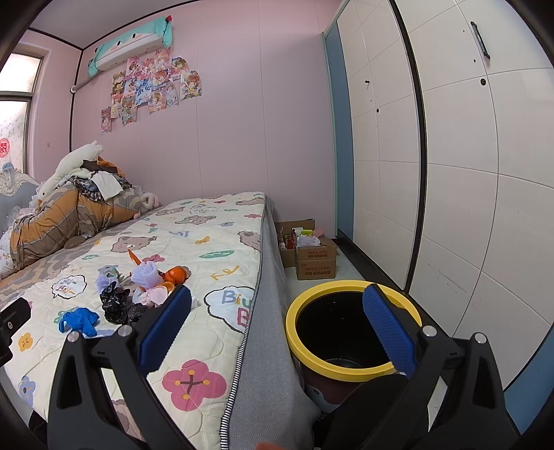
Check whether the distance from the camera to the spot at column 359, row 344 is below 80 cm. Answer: Yes
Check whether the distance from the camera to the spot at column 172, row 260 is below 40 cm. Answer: No
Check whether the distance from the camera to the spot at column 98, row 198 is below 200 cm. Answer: Yes
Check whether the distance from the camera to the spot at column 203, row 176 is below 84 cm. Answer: No
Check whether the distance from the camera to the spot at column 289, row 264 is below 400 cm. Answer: Yes
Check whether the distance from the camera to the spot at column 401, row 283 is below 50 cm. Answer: No
